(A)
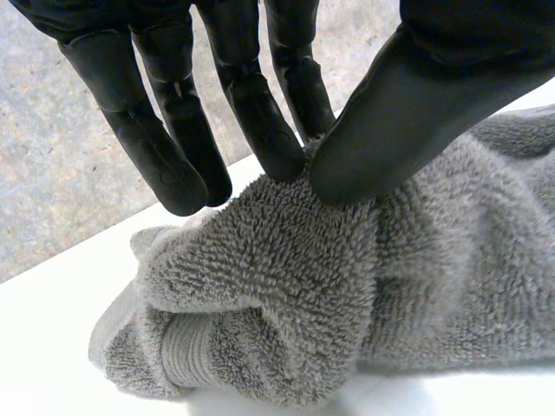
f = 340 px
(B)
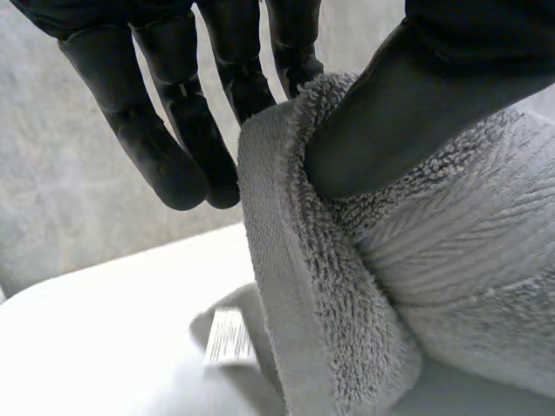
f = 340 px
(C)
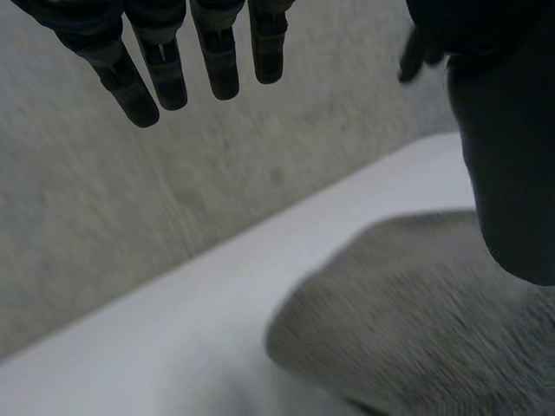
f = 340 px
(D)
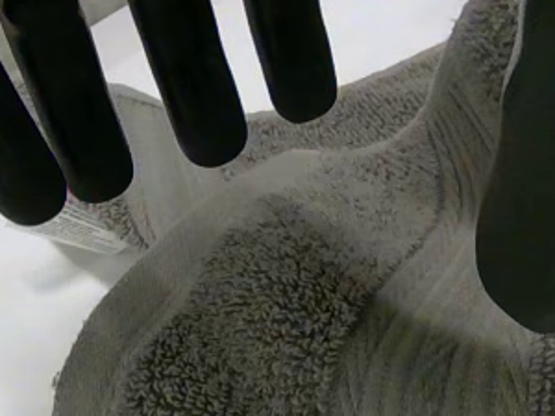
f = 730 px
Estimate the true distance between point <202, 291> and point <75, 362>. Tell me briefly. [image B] Roughly 13.6 cm in a straight line.
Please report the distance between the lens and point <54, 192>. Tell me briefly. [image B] Close to 49.0 cm.
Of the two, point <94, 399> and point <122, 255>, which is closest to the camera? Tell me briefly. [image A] Point <94, 399>, I think.
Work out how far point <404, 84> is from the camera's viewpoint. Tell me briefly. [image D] 28.9 cm or so.
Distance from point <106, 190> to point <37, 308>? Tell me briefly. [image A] About 24.0 cm.
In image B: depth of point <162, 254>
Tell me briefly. Maybe 51.8 cm.
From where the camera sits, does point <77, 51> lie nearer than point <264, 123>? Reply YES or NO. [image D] YES
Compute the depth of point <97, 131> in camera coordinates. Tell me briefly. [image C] Around 53.1 cm.
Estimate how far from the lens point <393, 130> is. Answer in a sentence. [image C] Its depth is about 84.0 cm.
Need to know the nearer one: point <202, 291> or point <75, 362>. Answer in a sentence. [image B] That would be point <75, 362>.
